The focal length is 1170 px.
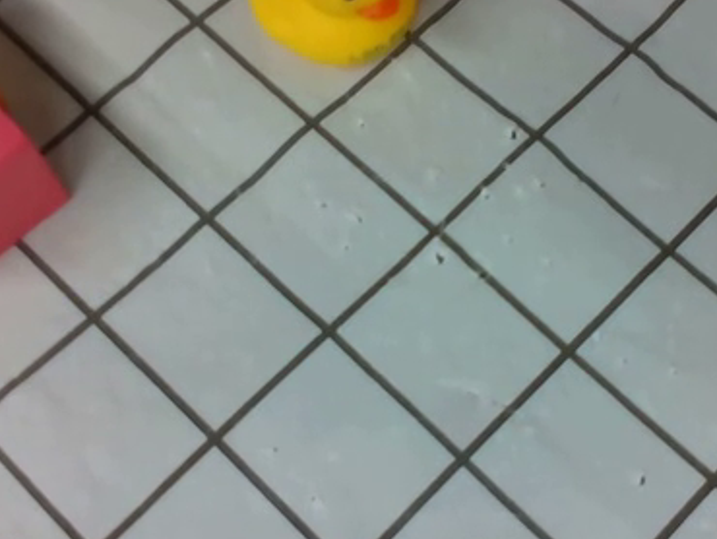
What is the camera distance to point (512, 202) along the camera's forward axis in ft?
1.04

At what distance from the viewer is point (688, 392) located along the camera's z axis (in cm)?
29.3

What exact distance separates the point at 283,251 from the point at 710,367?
0.378 feet

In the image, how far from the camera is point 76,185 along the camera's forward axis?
1.072 feet

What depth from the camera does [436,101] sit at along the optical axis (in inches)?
12.98

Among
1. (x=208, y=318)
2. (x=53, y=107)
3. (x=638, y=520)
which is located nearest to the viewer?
(x=638, y=520)

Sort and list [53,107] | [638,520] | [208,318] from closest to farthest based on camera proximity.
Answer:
[638,520] < [208,318] < [53,107]

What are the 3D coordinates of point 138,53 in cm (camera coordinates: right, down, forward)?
(-6.2, -6.1, 34.2)

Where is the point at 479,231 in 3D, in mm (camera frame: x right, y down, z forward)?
(32, -10, 313)

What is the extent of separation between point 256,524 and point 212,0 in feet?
0.50

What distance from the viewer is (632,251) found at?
30.8 cm

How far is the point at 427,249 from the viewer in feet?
1.02

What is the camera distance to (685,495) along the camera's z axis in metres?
0.28

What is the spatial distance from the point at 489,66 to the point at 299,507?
0.441ft

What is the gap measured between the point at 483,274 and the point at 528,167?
0.111ft

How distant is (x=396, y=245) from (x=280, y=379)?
0.05 meters

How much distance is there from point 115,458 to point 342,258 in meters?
0.08

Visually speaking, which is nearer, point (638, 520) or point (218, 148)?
point (638, 520)

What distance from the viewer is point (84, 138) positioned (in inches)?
13.09

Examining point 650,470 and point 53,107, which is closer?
point 650,470

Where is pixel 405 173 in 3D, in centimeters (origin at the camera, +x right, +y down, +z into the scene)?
(1.3, -2.6, 32.2)

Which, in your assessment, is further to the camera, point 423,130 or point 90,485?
point 423,130

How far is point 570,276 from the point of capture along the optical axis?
1.007ft
